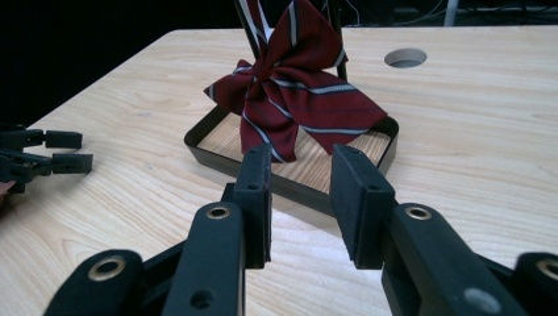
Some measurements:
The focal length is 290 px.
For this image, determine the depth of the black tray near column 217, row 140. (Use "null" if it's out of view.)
roughly 12.5 inches
